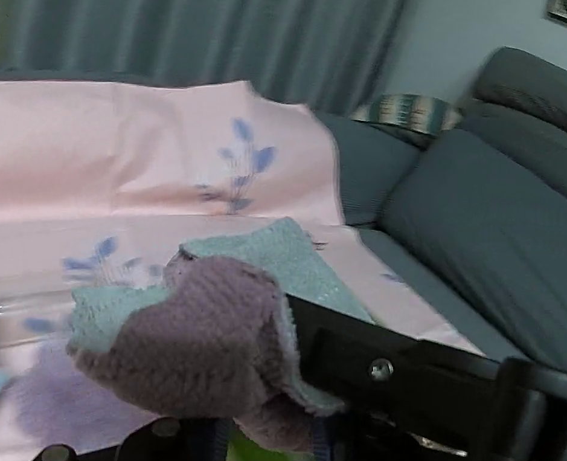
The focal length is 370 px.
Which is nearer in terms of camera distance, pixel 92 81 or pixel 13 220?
pixel 13 220

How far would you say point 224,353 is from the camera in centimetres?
6.8

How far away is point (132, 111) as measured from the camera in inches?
22.25

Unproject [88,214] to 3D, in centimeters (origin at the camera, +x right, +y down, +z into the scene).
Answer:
(-31.3, -3.1, 53.8)

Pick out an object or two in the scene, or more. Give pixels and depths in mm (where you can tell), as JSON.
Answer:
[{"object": "purple mesh puff", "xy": [63, 396]}, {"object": "cloth", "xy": [202, 347], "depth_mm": 67}]

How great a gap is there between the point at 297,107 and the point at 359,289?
44.7 centimetres

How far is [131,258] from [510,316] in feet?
2.30

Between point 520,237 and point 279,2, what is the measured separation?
970mm

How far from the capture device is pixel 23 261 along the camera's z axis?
0.38 meters

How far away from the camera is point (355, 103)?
140.0 cm

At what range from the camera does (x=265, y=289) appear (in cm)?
7.8

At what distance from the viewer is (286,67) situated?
1.20 meters

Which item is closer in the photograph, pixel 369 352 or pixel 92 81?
pixel 369 352

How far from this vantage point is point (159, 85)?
2.070 ft

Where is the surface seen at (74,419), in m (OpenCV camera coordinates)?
(-0.157, 0.138, 0.218)

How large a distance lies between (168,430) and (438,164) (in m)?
0.93

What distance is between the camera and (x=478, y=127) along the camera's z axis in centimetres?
90.8

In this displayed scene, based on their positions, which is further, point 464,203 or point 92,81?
point 464,203
